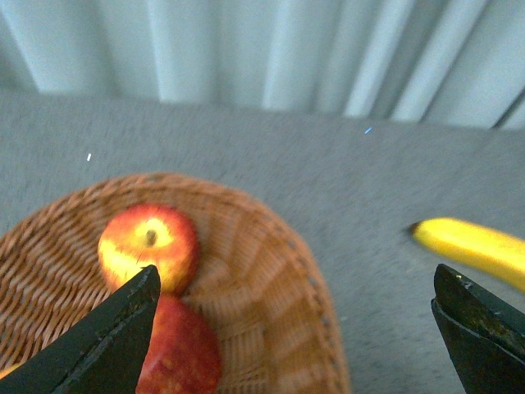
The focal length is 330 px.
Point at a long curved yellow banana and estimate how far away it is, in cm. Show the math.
Pixel: (484, 248)
Edge pixels: (464, 263), (481, 226)
Span in pixels = √((481 − 464)² + (263 − 226)²) = 41 px
Actual span ≈ 4.0 cm
Distance = focal length × actual span / span in pixels = 330 × 4.0 / 41 = 32.2 cm
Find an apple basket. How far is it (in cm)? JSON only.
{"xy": [259, 289], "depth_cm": 25.9}
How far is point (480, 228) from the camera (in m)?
0.318
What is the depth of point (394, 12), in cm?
36.9
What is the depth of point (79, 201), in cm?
24.6
